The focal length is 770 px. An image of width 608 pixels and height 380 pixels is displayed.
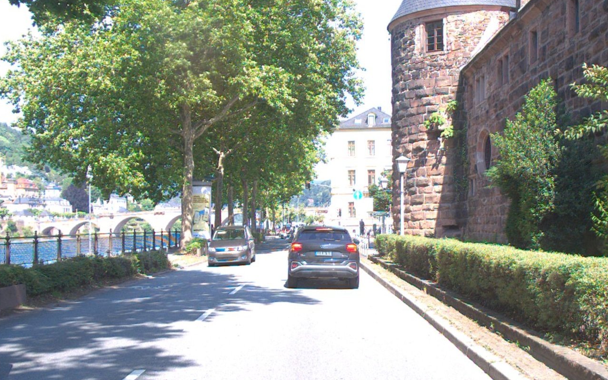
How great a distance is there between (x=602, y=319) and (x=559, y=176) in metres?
14.3

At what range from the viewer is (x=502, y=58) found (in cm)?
3166

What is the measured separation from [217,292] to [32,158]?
30.4 meters

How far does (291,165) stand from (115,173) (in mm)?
37882

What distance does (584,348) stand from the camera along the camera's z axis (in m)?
7.18

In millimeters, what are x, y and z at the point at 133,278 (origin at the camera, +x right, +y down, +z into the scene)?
(-5269, 2629, 23924)

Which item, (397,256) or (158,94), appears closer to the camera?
(397,256)

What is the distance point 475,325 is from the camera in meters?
10.3

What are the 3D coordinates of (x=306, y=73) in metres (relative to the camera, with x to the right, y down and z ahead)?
(0.13, -5.76, 39.98)

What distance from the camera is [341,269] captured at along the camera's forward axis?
18054 millimetres

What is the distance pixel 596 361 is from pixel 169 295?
40.2 ft

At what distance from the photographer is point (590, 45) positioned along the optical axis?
21983mm

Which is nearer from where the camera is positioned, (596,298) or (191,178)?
(596,298)

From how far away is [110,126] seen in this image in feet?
122

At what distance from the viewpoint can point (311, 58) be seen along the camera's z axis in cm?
3948

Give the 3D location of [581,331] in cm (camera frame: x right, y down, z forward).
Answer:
(293, 143, 794)

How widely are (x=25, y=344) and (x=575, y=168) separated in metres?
15.6

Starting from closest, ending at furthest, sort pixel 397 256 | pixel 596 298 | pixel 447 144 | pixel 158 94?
pixel 596 298 < pixel 397 256 < pixel 158 94 < pixel 447 144

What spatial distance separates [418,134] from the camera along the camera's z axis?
1550 inches

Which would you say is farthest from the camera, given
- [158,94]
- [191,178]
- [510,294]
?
[191,178]

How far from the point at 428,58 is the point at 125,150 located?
15657 mm

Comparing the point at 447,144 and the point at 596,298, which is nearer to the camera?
the point at 596,298

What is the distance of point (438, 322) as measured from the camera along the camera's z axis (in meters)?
11.3
